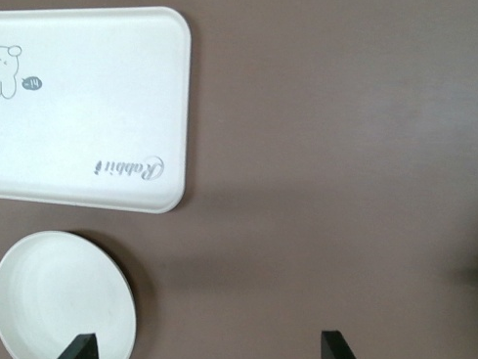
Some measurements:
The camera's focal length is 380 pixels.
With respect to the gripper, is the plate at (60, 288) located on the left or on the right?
Left, that's it.

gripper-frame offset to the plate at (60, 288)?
It's 201 mm left, 81 mm down and 292 mm forward in the gripper's frame.

